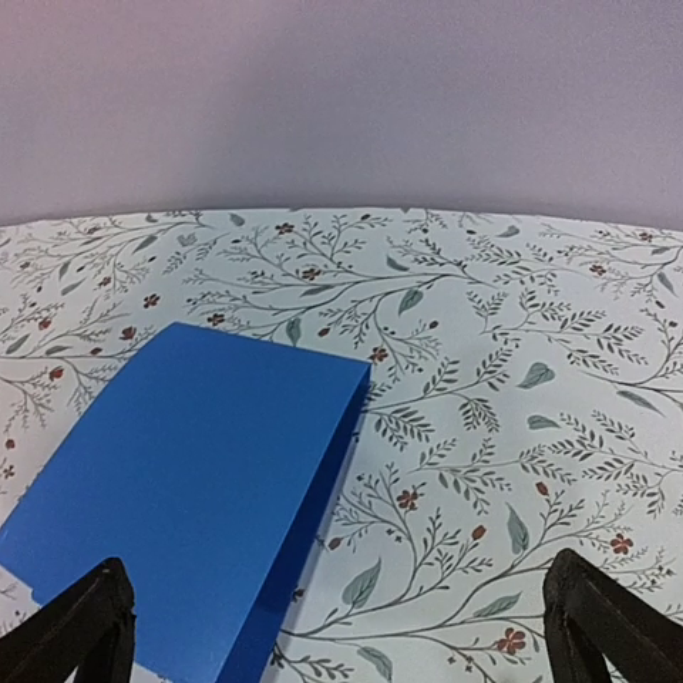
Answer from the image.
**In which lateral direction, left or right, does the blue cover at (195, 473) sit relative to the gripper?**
left

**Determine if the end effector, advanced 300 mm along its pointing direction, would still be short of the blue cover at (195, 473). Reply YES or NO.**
NO

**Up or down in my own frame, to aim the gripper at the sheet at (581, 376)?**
down

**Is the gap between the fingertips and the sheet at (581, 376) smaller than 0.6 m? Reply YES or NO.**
YES

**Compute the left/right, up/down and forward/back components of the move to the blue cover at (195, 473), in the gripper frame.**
left by 74 mm / down by 82 mm / forward by 133 mm

